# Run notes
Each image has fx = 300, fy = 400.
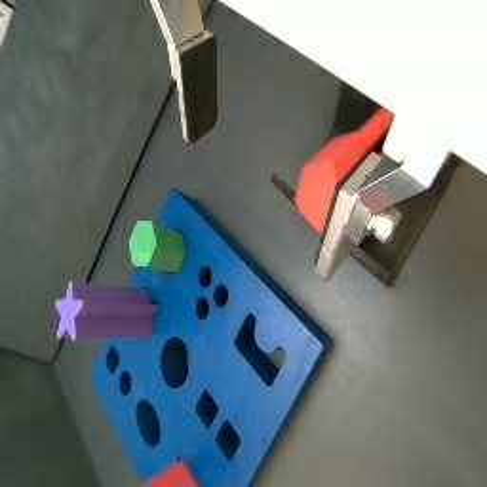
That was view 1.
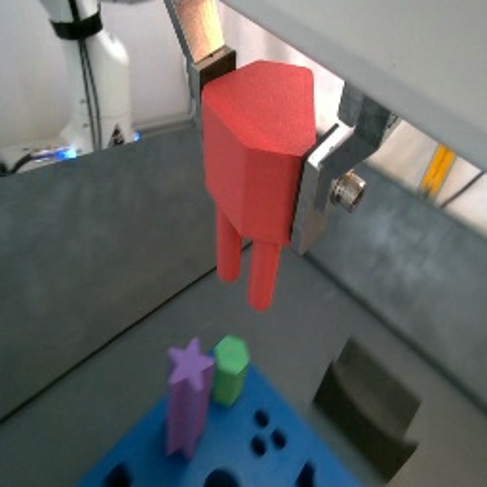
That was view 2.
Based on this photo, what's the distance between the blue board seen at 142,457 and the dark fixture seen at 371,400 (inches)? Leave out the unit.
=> 13.5
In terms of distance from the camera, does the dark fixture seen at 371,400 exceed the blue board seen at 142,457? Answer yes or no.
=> Yes.
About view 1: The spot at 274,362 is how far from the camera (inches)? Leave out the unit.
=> 13.1
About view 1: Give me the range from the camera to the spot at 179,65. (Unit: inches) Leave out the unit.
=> 6.0
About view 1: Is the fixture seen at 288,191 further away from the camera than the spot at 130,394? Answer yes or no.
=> No.
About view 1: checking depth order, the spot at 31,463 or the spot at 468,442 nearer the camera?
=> spot at 468,442
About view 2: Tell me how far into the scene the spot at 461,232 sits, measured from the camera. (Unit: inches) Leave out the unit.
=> 22.2
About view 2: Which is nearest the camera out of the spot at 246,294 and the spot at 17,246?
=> spot at 17,246
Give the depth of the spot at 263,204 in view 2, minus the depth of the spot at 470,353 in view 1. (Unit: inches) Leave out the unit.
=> -4.9
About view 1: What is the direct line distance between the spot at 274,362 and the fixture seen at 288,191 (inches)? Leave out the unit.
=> 5.7
